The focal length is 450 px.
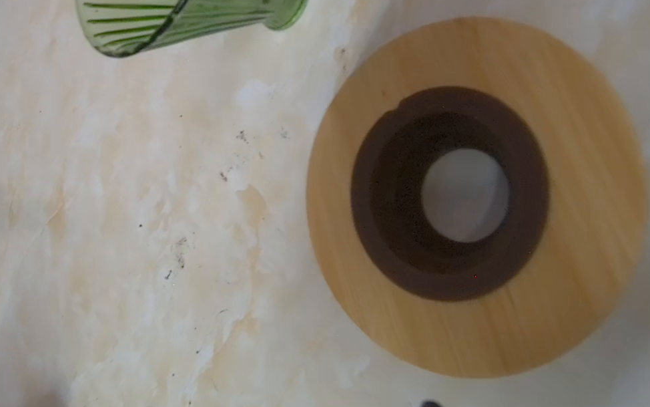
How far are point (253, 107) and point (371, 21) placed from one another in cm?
7.1

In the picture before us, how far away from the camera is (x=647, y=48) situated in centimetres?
13.5

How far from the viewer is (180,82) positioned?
0.835 ft

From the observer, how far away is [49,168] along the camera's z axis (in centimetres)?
34.5

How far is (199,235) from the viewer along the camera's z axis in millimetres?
240

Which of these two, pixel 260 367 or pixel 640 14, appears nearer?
pixel 640 14

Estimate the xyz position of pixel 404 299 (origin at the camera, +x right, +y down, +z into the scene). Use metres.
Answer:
(0.025, 0.028, 0.150)

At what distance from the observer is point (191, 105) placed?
24.8cm

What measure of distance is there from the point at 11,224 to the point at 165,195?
0.228 m

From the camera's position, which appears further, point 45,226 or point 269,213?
point 45,226

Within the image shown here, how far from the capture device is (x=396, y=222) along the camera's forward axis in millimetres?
158

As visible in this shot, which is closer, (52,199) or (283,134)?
(283,134)

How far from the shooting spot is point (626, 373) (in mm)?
138

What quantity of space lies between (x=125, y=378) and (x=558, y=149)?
26.3 cm

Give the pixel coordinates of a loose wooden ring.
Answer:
(587, 209)

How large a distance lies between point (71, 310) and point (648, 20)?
1.157ft

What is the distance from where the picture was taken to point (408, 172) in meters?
0.160

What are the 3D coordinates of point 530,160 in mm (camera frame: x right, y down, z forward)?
(55, -11, 128)
